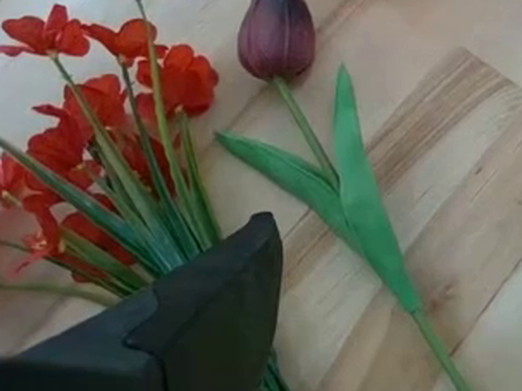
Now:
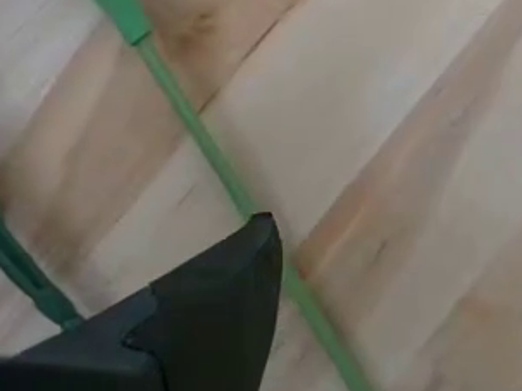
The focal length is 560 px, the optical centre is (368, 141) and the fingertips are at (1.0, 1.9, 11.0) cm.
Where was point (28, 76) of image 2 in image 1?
[331, 331]
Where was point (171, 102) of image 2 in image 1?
[432, 350]
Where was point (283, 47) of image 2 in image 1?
[505, 307]
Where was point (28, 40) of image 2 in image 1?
[331, 305]
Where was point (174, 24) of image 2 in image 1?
[428, 293]
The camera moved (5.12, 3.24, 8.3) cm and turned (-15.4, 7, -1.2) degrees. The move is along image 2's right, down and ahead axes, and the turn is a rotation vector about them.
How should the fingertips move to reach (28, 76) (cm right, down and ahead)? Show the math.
Match in image 1: (331, 331)
Lens distortion: small
With the camera's turn undone = (331, 331) rotated by (15.4, -7, 1.2) degrees = (262, 174)
Shift in x = 262 - 28 = 234 px
Pixels from centre = 262 - 368 = -106 px
Depth = (focal length * move right - pixels from centre * move ahead) / shift = (560 * 5.12 - (-106) * 8.3) / 234 = (2867.2 - (-879.8)) / 234 = 3747 / 234 = 16.0 cm
Right of the camera = (x - centre x) * depth / focal length = (28 - 368) * 16.0 / 560 = -9.7 cm
Down from the camera = (y - centre y) * depth / focal length = (76 - 141) * 16.0 / 560 = -1.9 cm
From the fingertips = (right, down, depth) - fingertips = (-9.7, -1.9, 16.0) - (1.0, 1.9, 11.0) = (-10.7, -3.8, 5.0) cm
Between the fingers? no
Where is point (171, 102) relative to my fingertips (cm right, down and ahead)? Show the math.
Match in image 1: (432, 350)
Lens distortion: small
With the camera's turn undone = (432, 350) rotated by (15.4, -7, 1.2) degrees = (359, 190)
Shift in x = 359 - 171 = 188 px
Pixels from centre = 359 - 368 = -9 px
Depth = (focal length * move right - pixels from centre * move ahead) / shift = (560 * 5.12 - (-9) * 8.3) / 188 = (2867.2 - (-74.7)) / 188 = 2941.9 / 188 = 15.6 cm
Right of the camera = (x - centre x) * depth / focal length = (171 - 368) * 15.6 / 560 = -5.5 cm
Down from the camera = (y - centre y) * depth / focal length = (102 - 141) * 15.6 / 560 = -1.1 cm
From the fingertips = (right, down, depth) - fingertips = (-5.5, -1.1, 15.6) - (1.0, 1.9, 11.0) = (-6.5, -3.0, 4.6) cm
Between the fingers? no
